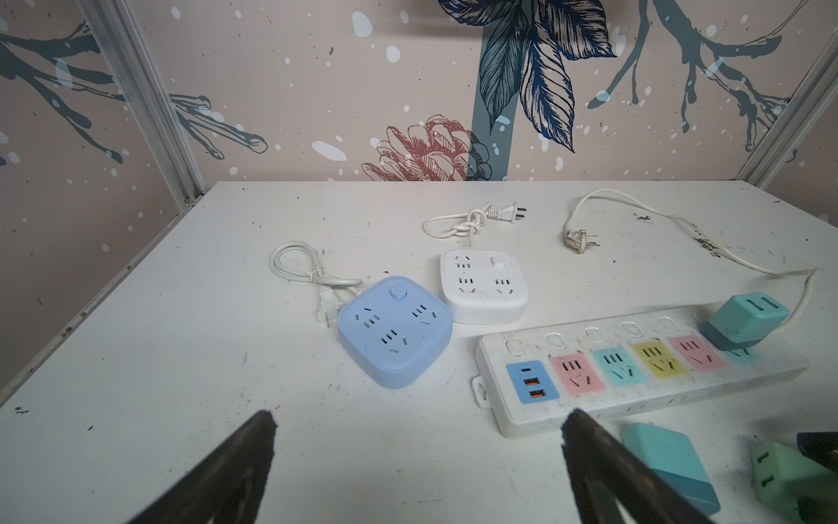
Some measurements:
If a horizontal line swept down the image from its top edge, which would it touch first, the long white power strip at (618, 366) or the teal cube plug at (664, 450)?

The long white power strip.

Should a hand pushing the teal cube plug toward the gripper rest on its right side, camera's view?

Yes.

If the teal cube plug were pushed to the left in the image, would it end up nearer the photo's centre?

Yes.

